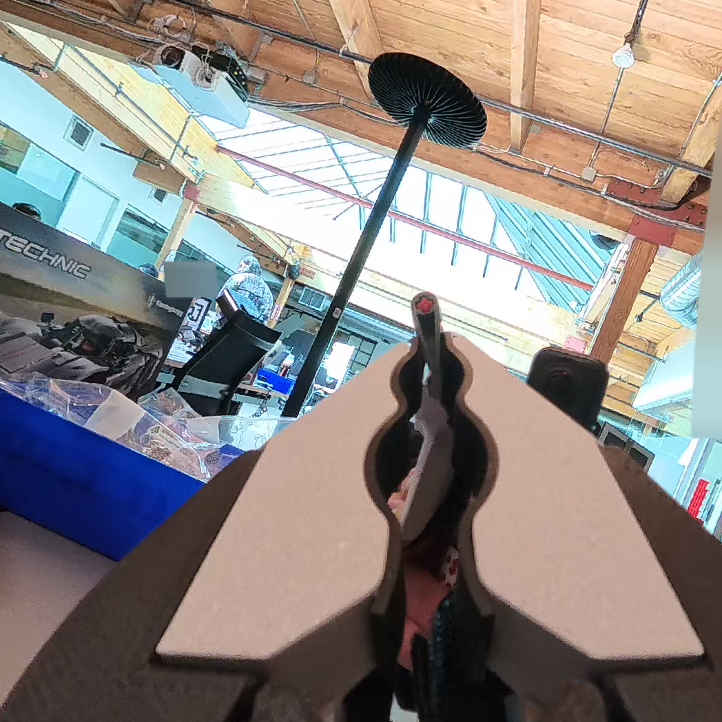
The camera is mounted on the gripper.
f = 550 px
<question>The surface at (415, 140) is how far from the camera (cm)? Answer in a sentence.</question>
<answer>From the lens, the surface at (415, 140) is about 181.8 cm away.</answer>
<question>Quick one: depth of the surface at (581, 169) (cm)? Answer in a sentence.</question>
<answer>From where the picture was taken, the surface at (581, 169) is about 428.3 cm away.</answer>
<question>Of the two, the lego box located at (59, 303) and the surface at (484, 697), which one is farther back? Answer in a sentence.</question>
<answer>Comparing how far the lego box located at (59, 303) and the surface at (484, 697) are from the camera, the farther is the lego box located at (59, 303).</answer>
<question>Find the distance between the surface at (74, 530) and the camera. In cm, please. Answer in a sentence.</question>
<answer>The camera sees the surface at (74, 530) at a depth of 54.2 cm.</answer>
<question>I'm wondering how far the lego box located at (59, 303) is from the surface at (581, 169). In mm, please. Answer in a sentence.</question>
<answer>The vector from the surface at (581, 169) to the lego box located at (59, 303) has a length of 4430 mm.</answer>
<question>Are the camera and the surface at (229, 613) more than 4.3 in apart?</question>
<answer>no</answer>
